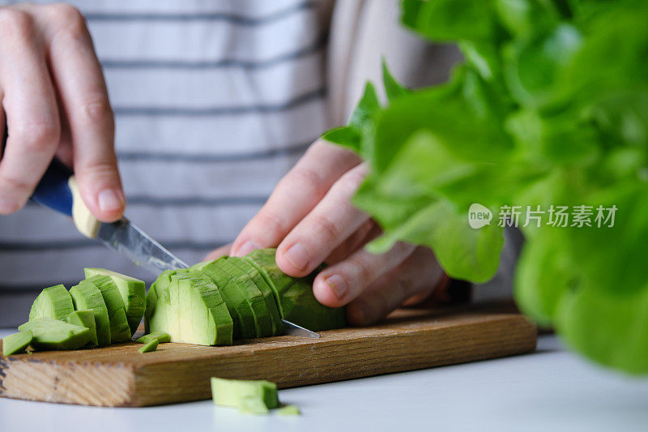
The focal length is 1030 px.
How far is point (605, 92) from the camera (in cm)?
29.5
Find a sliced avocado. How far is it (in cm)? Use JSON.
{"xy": [296, 295], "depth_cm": 49.8}
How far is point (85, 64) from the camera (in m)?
0.565
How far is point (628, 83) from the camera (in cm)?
29.4
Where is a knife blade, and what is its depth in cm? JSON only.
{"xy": [159, 258], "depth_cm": 53.1}
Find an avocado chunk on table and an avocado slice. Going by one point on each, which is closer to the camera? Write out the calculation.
Avocado chunk on table: pixel (245, 393), depth: about 39.8 cm
Avocado slice: pixel (192, 311), depth: about 45.7 cm
Depths: 39.8 < 45.7
Answer: avocado chunk on table
